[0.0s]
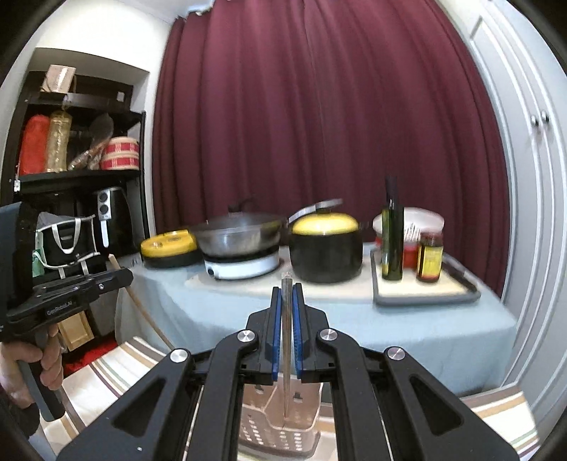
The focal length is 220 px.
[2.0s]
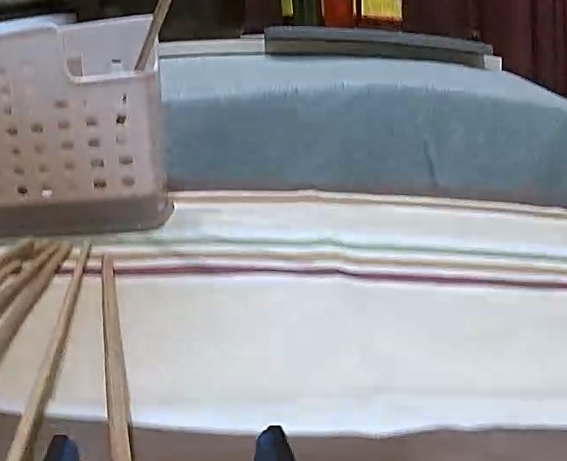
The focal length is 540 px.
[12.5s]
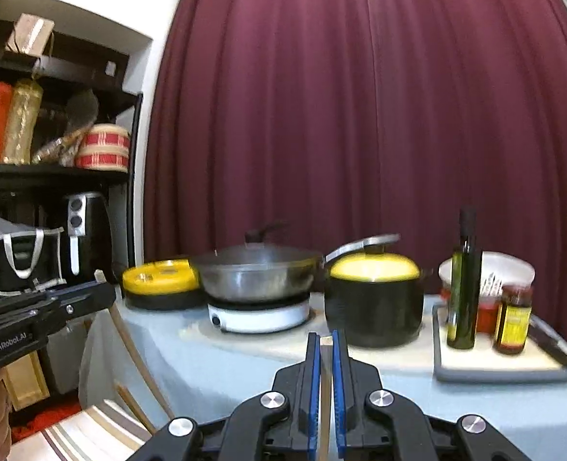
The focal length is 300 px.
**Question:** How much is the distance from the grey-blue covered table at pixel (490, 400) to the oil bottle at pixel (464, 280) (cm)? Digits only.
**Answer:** 21.7

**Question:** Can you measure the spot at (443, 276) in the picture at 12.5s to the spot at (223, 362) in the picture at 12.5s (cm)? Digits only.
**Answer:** 51.1

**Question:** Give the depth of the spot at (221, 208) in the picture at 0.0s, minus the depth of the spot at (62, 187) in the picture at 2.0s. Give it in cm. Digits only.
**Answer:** 71.2

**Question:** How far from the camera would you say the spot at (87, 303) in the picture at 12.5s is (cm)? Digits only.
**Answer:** 15.9

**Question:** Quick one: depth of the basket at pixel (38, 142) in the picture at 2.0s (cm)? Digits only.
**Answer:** 32.2

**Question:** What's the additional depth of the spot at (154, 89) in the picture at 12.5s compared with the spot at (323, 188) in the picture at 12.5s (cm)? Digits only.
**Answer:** 22.7

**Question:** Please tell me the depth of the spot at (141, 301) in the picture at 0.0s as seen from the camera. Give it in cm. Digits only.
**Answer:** 64.1

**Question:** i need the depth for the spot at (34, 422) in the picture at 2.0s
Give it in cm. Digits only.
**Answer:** 15.7

